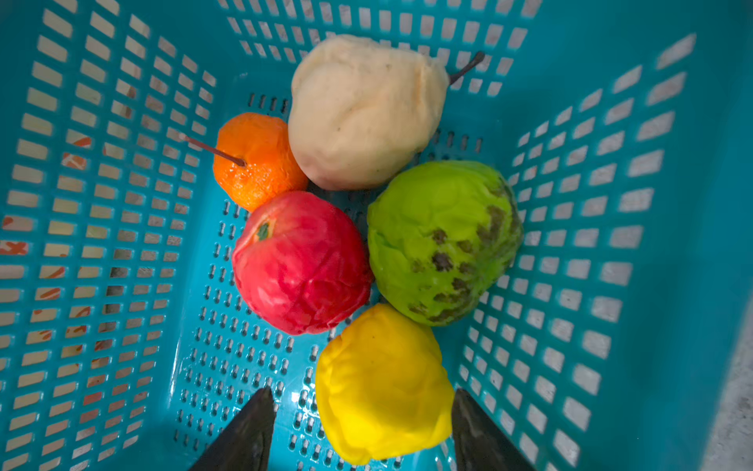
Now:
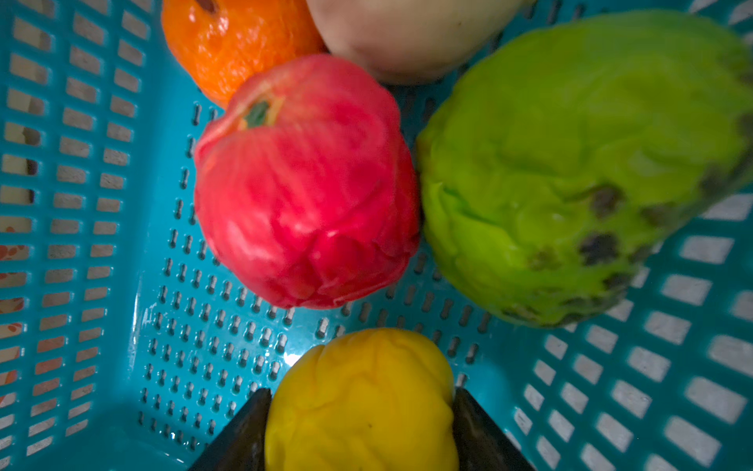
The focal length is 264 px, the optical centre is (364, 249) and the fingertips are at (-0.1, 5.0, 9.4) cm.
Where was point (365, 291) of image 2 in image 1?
[345, 313]
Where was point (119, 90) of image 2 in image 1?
[179, 199]
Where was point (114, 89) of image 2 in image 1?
[177, 199]
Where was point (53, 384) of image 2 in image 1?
[118, 419]
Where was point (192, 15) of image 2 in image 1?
[232, 168]
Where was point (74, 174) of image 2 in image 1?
[149, 255]
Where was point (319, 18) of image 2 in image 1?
[302, 167]
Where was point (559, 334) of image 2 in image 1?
[474, 326]
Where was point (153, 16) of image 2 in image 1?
[202, 152]
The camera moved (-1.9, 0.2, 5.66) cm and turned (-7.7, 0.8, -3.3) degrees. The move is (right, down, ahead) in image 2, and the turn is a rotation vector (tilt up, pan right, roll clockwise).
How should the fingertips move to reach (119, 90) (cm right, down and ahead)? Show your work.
Same point in image 1: (179, 199)
Lens distortion: small
Without the rotation = (179, 199) rotated by (7.7, -0.8, 3.3) degrees = (171, 149)
Shift in y = 149 − 90 = 59 px
Pixels from centre = 149 − 249 = -100 px
Depth = (focal length × move down − pixels from centre × move ahead) ÷ shift = (264 × 0.2 − (-100) × 5.66) ÷ 59 = (52.8 − (-566)) ÷ 59 = 618.8 ÷ 59 = 10.5 cm
Right of the camera ≈ -9.8 cm
Down from the camera ≈ -6.0 cm
Offset = (right, down, depth) − fingertips = (-9.8, -6.0, 10.5) − (-0.1, 5.0, 9.4) = (-9.7, -11.0, 1.1) cm
If I closed now, would that point be between the fingertips? no
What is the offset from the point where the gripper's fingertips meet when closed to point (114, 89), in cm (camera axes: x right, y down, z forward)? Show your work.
Same point in image 1: (177, 199)
Lens distortion: small, but non-square pixels can throw off triangulation
Depth by eye ≈ 11.2 cm
Right of the camera ≈ -10.6 cm
Down from the camera ≈ -6.4 cm
Offset = (right, down, depth) − fingertips = (-10.6, -6.4, 11.2) − (-0.1, 5.0, 9.4) = (-10.5, -11.4, 1.8) cm
If I closed now, would that point be between the fingertips? no
